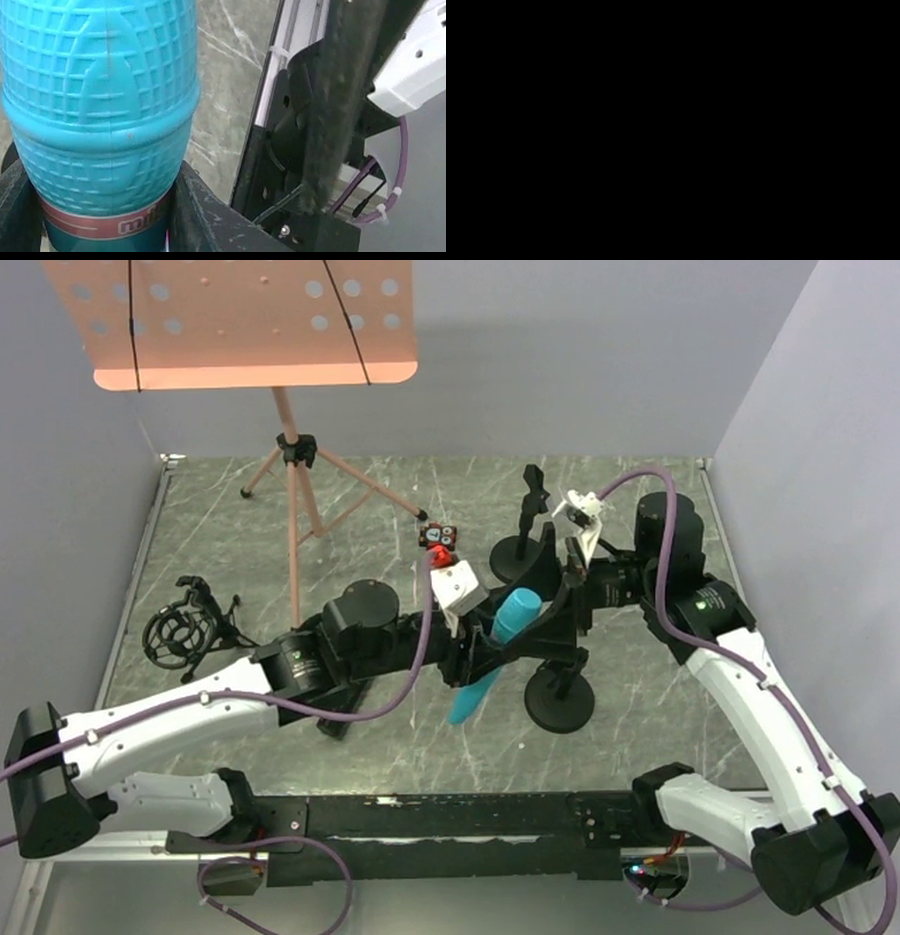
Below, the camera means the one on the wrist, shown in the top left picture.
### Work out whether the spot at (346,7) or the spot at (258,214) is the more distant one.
the spot at (258,214)

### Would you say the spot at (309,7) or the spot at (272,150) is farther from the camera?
the spot at (309,7)

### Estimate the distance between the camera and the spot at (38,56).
8 cm

